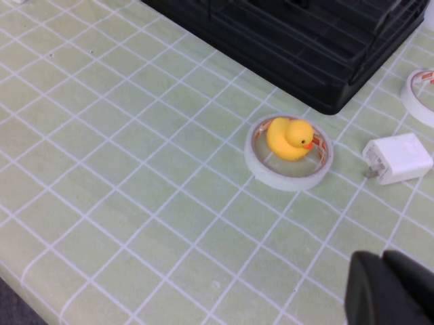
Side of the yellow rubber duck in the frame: right.
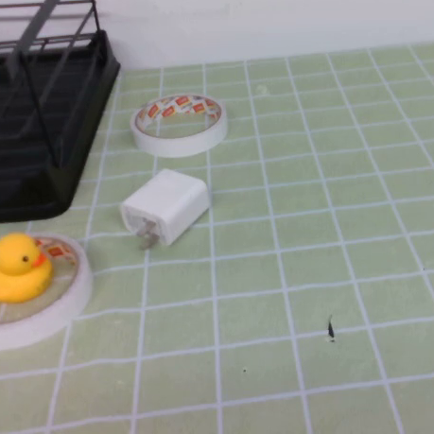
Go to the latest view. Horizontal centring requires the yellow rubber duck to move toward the right.
